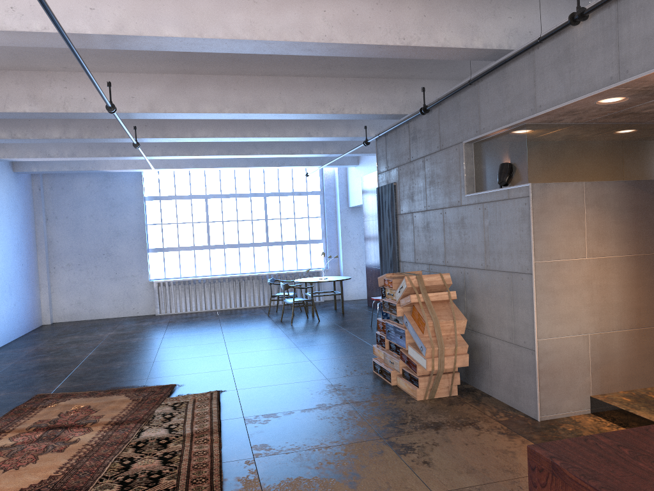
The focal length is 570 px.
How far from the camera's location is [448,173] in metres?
6.63

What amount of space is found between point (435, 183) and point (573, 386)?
9.71 feet

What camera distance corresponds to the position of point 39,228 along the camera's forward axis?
44.0 ft

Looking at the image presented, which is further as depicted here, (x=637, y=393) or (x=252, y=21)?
(x=637, y=393)

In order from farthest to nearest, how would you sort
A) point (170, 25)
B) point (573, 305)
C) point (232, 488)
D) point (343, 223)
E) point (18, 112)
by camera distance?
1. point (343, 223)
2. point (18, 112)
3. point (573, 305)
4. point (170, 25)
5. point (232, 488)

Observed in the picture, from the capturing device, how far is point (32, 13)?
14.4ft

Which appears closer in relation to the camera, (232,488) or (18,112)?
(232,488)

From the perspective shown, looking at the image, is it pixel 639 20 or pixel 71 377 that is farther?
pixel 71 377

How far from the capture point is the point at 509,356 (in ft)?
18.2

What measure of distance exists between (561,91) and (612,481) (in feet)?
11.6

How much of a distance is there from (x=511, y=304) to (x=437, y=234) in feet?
6.02

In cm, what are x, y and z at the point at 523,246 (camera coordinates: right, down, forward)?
(158, -10, 519)

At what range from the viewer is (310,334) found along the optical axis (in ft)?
33.6

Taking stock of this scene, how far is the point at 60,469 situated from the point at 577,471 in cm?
414

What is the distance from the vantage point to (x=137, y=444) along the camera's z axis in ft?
16.4

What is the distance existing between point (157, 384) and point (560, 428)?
484 cm

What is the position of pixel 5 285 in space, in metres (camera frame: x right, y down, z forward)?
(-6.79, 0.54, 11.12)

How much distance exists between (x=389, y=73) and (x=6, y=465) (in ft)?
20.7

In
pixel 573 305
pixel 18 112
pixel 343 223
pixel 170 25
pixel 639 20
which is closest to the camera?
pixel 639 20

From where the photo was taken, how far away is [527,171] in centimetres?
525

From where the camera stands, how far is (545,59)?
471cm

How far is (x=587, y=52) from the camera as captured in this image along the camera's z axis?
4.20 metres

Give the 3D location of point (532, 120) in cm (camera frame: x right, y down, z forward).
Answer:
(164, -124, 511)
